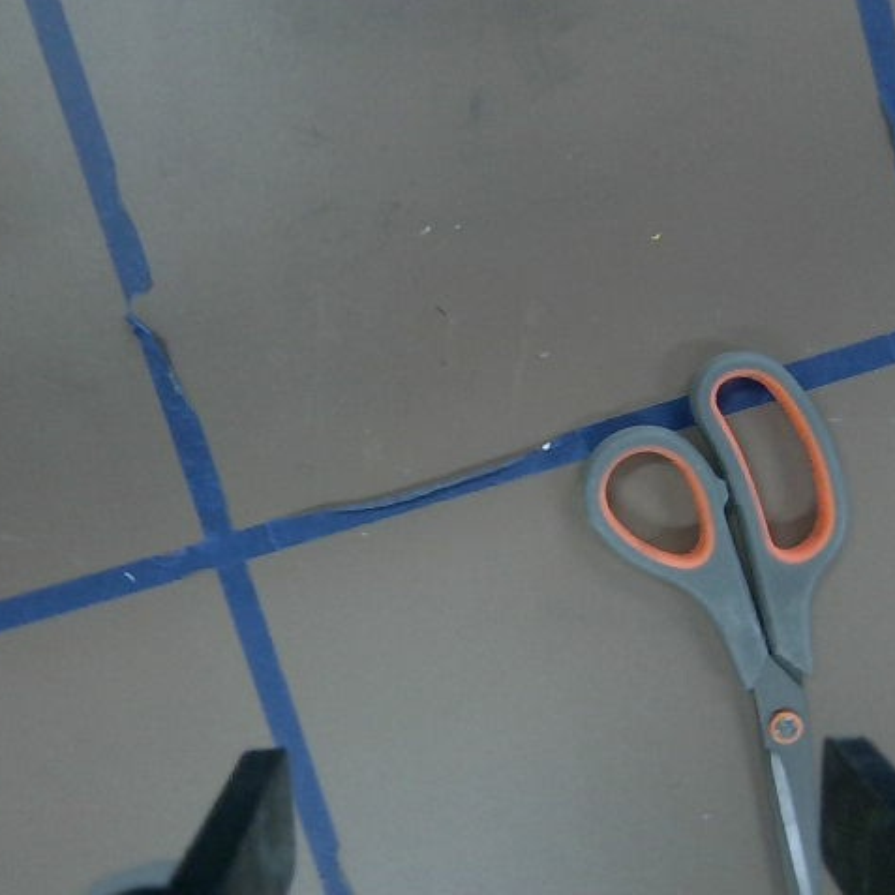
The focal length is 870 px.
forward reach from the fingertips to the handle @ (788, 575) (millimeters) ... 115
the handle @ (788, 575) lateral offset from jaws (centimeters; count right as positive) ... 8.2
